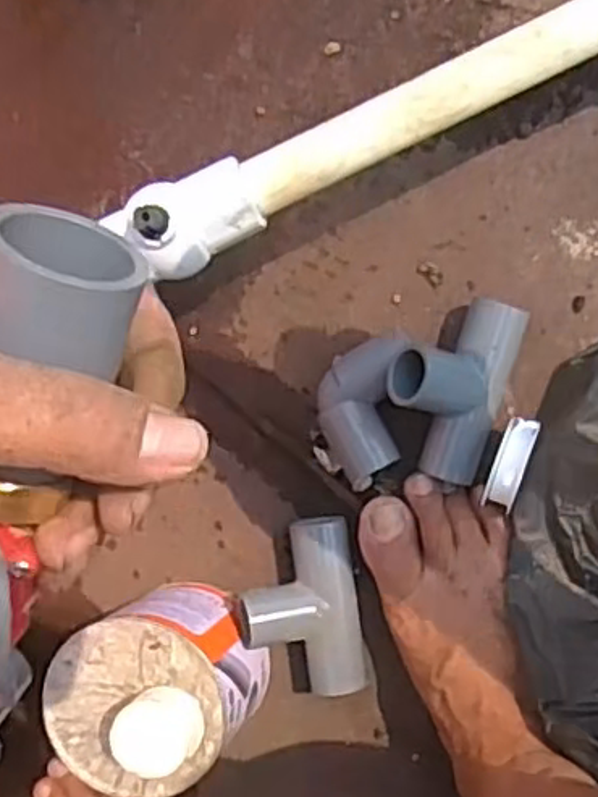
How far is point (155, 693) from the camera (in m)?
0.468
